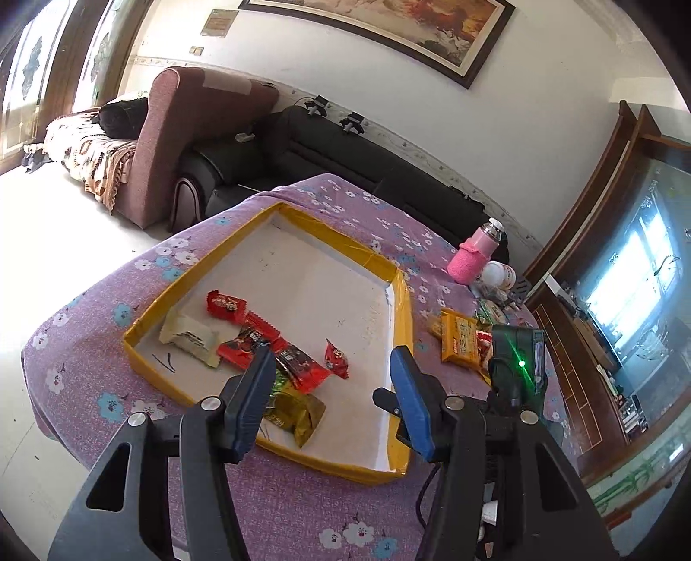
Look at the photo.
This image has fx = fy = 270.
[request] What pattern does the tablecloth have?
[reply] It has a pattern of white and blue flowers on purple.
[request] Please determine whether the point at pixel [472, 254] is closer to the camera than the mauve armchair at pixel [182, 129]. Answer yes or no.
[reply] Yes
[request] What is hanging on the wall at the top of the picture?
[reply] It is a framed painting.
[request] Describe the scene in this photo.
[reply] A table with a purple cloth stands in a bright living room, with dark gripper fingers reaching in from the bottom edge. On the table is a shallow, yellow-edged tray holding several wrapped snacks, with a bottle and more packets beyond it. Sofas and a framed picture can be seen in the background.
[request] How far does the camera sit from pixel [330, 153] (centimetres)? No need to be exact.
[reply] 150 cm
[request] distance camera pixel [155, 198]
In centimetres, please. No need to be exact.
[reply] 115 cm
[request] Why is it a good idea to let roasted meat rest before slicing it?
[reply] Resting helps the meat keep more of its juices when it is cut.
